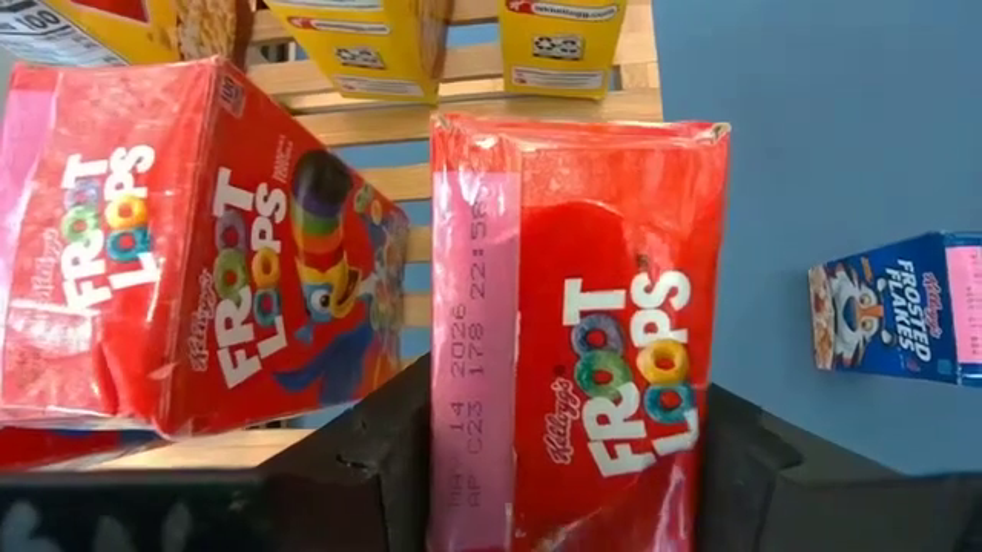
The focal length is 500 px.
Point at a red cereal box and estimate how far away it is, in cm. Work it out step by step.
Position in the image: (203, 244)
Edge pixels: (204, 60), (204, 431)
Size in the image = 431 - 60 = 371 px
Actual size ≈ 6.9 cm
Distance from the camera = focal length × actual size / size in the image = 500 × 6.9 / 371 = 9.3 cm
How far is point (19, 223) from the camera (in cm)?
8.6
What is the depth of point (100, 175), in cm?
8.7
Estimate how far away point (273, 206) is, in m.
0.11
